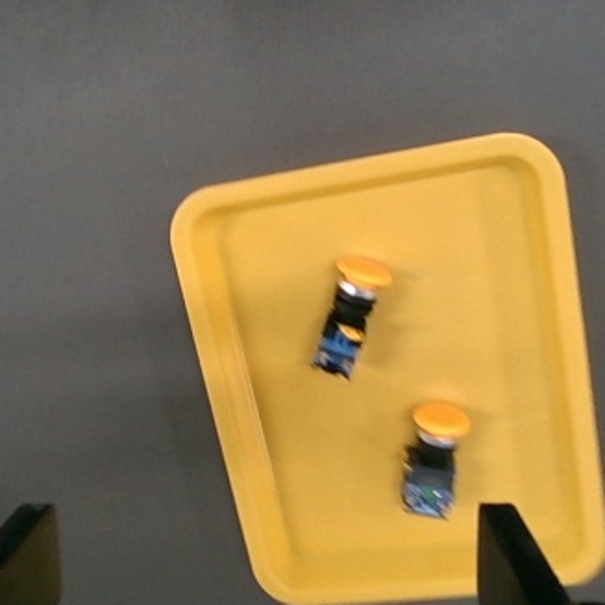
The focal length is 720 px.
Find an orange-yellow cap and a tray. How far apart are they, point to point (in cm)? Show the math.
Orange-yellow cap: at (441, 420), depth ≈ 50.5 cm
Tray: at (478, 324), depth ≈ 50.9 cm
Offset across the image ≈ 7.3 cm
Depth offset = 50.9 - 50.5 = 0.4 cm
Distance = √(offset across the image² + depth offset²) = √(7.3² + 0.4²) = 7.3 cm
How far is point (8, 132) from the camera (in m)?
0.532
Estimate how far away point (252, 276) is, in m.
0.526
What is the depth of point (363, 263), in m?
0.498
